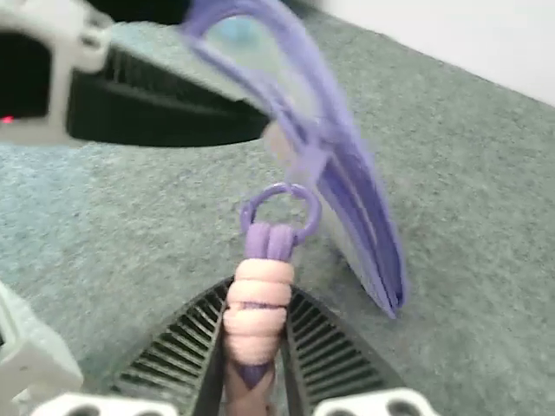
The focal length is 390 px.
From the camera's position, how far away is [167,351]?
3.61 inches

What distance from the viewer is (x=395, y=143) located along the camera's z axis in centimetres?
39.8

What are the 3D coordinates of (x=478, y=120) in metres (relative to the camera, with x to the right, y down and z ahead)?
(0.205, -0.093, 0.418)

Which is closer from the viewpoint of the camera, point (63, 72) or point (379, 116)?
point (63, 72)

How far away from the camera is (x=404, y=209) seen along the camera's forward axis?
347mm

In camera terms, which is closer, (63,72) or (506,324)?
(63,72)

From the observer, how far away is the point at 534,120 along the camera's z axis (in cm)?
41.8

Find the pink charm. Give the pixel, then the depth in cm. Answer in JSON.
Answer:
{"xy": [260, 282], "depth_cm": 10.6}

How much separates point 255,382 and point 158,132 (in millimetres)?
79

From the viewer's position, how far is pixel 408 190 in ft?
1.180

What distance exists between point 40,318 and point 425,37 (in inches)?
19.79

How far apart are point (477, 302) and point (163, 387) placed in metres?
0.272

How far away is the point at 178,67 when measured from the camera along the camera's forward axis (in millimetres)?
487

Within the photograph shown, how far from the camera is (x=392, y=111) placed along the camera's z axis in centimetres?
42.9

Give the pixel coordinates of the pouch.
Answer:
(351, 217)

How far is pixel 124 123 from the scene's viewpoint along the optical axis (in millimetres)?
116

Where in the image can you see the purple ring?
(278,211)

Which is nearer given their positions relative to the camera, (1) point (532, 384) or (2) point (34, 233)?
(1) point (532, 384)

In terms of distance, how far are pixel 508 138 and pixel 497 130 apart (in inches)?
0.56

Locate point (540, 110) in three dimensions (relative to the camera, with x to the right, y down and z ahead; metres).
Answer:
(0.278, -0.107, 0.427)
